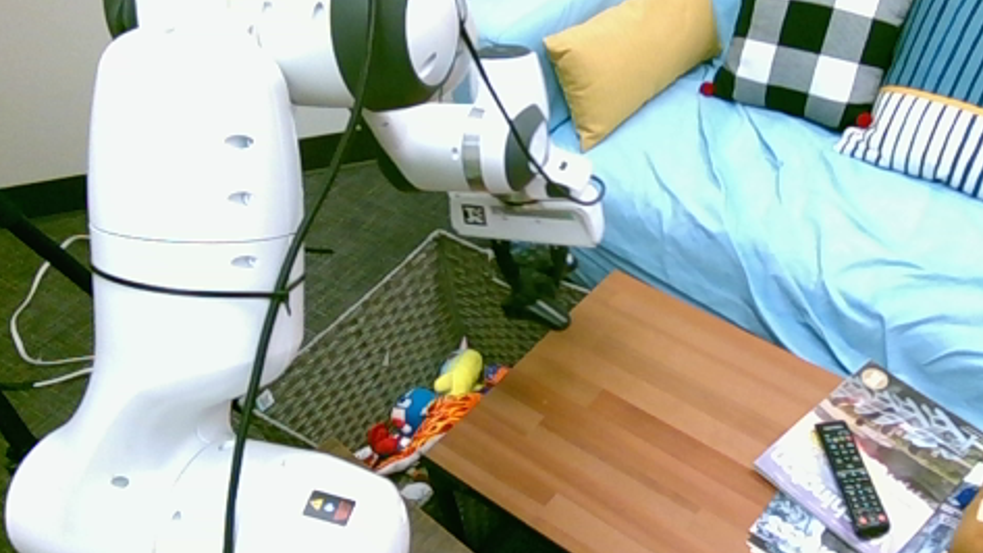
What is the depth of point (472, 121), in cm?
85.9
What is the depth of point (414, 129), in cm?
85.5
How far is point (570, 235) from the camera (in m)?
1.042
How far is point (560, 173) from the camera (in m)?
0.987
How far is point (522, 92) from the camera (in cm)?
88.7
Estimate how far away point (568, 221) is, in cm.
102.8
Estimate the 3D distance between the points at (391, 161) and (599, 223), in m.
0.286
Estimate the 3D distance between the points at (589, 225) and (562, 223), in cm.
3.7
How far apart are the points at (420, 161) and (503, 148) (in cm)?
9.1
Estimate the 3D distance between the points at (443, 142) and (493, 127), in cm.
5.5
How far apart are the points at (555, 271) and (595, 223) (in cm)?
10.7
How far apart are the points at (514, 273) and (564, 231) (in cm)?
11.9
